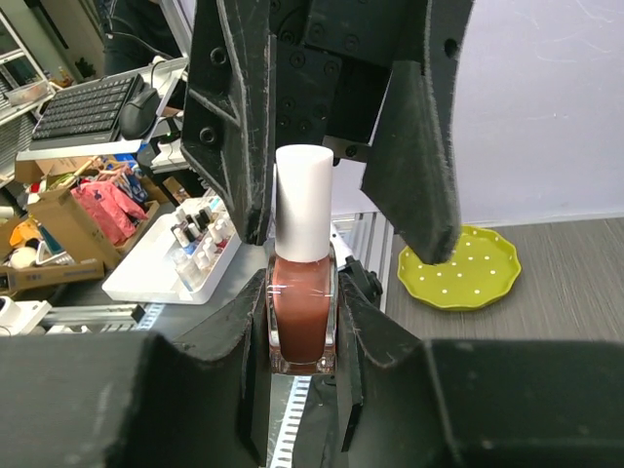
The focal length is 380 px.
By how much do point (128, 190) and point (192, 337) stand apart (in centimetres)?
302.0

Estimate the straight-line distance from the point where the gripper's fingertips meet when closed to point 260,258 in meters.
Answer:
0.694

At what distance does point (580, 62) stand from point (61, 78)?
4.877 meters

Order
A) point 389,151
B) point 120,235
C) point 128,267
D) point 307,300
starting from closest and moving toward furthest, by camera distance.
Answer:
point 307,300 → point 389,151 → point 128,267 → point 120,235

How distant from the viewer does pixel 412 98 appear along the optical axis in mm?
134

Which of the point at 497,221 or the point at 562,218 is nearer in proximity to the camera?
the point at 562,218

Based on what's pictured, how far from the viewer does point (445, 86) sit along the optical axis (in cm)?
13.6

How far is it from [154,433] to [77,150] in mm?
786

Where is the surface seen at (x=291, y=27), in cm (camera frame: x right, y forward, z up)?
(-0.9, 15.6, 8.5)

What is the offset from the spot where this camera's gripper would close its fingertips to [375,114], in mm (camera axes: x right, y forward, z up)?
(32, 32, 75)

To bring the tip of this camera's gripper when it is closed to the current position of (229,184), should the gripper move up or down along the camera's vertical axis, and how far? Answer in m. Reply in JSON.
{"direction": "up", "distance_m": 0.035}

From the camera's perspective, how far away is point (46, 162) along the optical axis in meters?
2.752

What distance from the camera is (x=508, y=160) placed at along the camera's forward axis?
2.273 feet

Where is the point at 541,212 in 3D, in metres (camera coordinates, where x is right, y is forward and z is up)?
(0.446, 0.741, 0.042)

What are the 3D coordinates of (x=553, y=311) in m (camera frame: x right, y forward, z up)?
(0.347, 0.547, -0.113)

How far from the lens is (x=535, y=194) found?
0.723 m

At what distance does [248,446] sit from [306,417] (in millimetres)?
496

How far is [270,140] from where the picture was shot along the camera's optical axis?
106 millimetres

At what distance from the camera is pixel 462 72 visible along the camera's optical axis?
0.616m

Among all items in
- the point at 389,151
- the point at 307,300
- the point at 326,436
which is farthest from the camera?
the point at 326,436

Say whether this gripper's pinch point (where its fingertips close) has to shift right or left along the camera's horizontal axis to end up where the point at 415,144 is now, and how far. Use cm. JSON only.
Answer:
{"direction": "right", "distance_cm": 3.8}

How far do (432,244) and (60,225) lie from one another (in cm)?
272.7

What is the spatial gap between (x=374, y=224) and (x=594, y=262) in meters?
0.385

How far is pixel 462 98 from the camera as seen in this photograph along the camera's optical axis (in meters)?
0.643

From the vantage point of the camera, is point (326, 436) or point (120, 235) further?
point (120, 235)

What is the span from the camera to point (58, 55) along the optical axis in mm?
4029

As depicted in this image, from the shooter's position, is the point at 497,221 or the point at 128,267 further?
the point at 128,267
